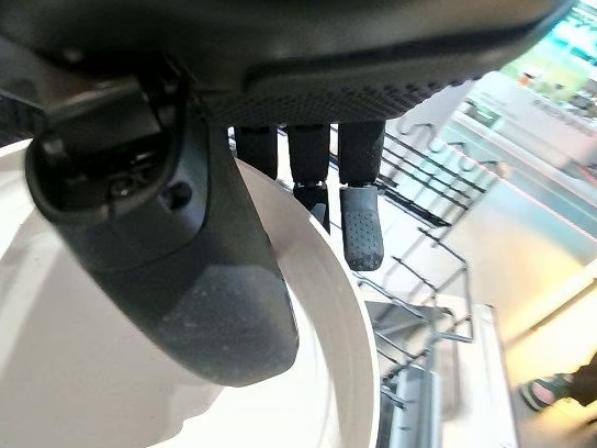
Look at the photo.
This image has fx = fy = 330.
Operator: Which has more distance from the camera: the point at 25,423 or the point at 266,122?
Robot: The point at 25,423.
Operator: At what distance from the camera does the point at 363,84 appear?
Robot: 62 mm.
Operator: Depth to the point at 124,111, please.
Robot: 48 mm.
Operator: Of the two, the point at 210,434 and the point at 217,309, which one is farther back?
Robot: The point at 210,434.
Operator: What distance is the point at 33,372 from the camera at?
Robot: 126 mm.
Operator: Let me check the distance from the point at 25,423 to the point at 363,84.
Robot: 173 mm.
